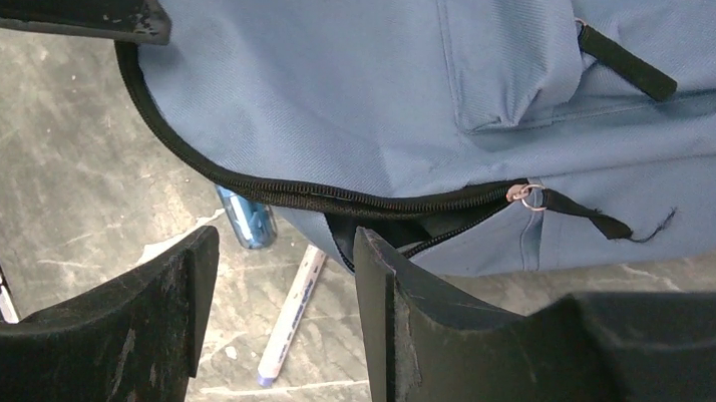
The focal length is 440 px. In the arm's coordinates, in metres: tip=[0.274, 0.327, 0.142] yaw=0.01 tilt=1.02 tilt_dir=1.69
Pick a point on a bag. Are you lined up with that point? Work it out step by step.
Bag: at (371, 67)
Where the gripper would land, going straight down: (308, 241)
Gap right in the picture ≈ 0.030 m
Gap up in the picture ≈ 0.091 m
Picture right, in the arm's axes = (cos(yaw), sin(yaw)) = (cos(0.01), sin(0.01)) = (1.000, 0.010)
Picture up, in the arm's axes = (-sin(yaw), cos(yaw)) = (-0.010, 1.000)
Move = gap right * picture right + gap up * picture up = 0.030 * (1.000, 0.010) + 0.091 * (-0.010, 1.000) = (0.029, 0.091) m
New position = tip + move = (0.274, 0.327) + (0.029, 0.091) = (0.303, 0.418) m
Distance to move = sqrt(0.029^2 + 0.091^2) = 0.096 m
Lined up (within 0.02 m)? 0.096 >= 0.02, so no
